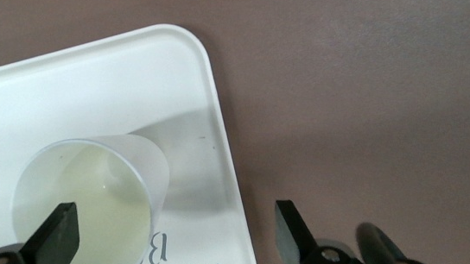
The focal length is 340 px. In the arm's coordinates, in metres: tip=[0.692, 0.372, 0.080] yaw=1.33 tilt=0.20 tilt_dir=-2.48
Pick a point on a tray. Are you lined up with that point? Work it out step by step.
Tray: at (142, 81)
Where the gripper would land: (199, 168)
Gap right in the image ~ -0.041 m
Gap up in the image ~ 0.064 m
Image right, in the arm's axes = (cos(yaw), sin(yaw)) = (cos(1.33), sin(1.33)) = (0.238, 0.971)
Image up, in the arm's axes = (-sin(yaw), cos(yaw)) = (-0.971, 0.238)
Move = gap right * image right + gap up * image up = -0.041 * (0.238, 0.971) + 0.064 * (-0.971, 0.238) = (-0.072, -0.025) m
Goal = tip + move = (0.692, 0.372) + (-0.072, -0.025) = (0.620, 0.347) m
Length of the move = sqrt((-0.072)**2 + (-0.025)**2) = 0.076 m
Lined up (within 0.02 m)? 0.076 >= 0.02, so no
